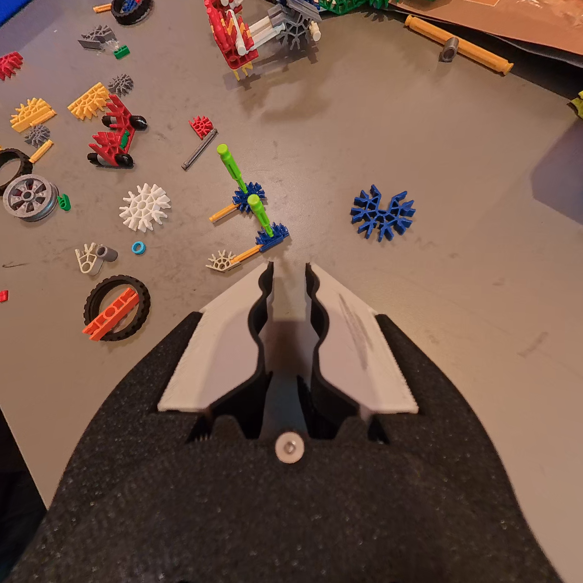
Is the gap between the camera and the flat blue connector at pixel (382, 214) smaller than 300 millimeters? Return a boolean. Answer: true
How far is it from point (332, 71) over to the orange rod at pixel (247, 254)? Answer in a sentence. Answer: The actual distance between point (332, 71) and the orange rod at pixel (247, 254) is close to 163 millimeters.
How far away from the viewer does the orange rod at pixel (247, 254) sit? Answer in a sentence. Answer: The camera is separated from the orange rod at pixel (247, 254) by 160 millimeters.
I'd like to know which is nearer the camera: the long yellow rod at pixel (463, 45) or the grey wheel hub at pixel (29, 197). Answer in a sentence. Answer: Comparing the long yellow rod at pixel (463, 45) and the grey wheel hub at pixel (29, 197), the smaller distance from the camera belongs to the long yellow rod.
Depth to the grey table at pixel (441, 284), please. Answer in a sentence. Answer: From where the picture was taken, the grey table at pixel (441, 284) is about 142 millimeters away.
